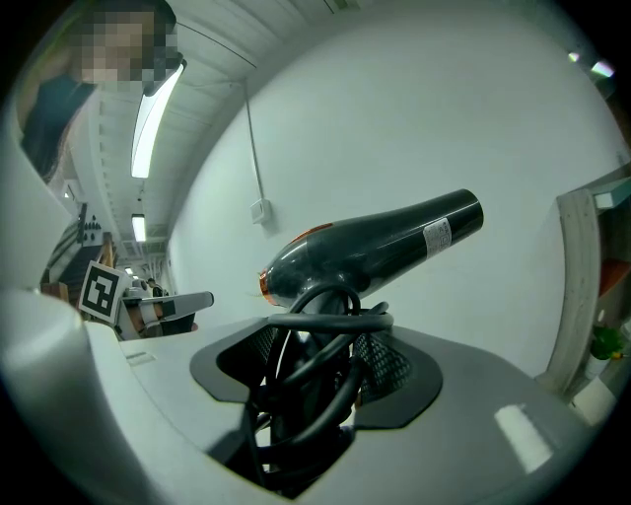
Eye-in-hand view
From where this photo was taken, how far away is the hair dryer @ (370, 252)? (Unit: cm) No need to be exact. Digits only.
11
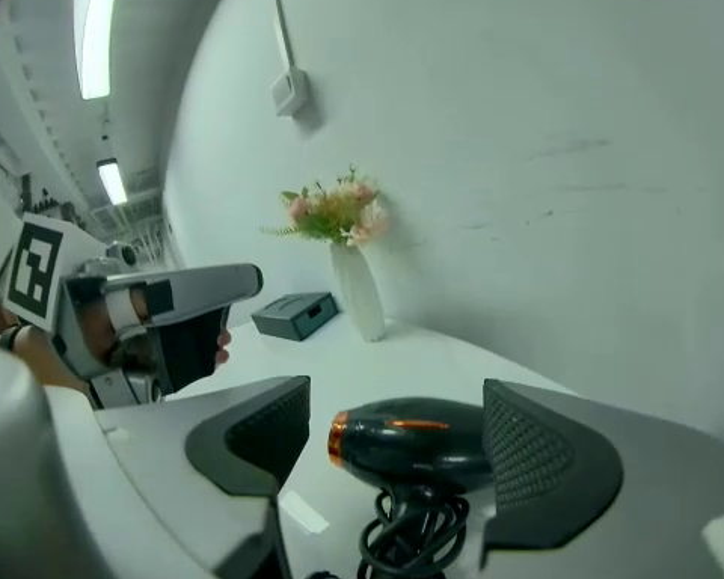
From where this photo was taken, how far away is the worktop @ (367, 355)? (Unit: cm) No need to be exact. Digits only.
43
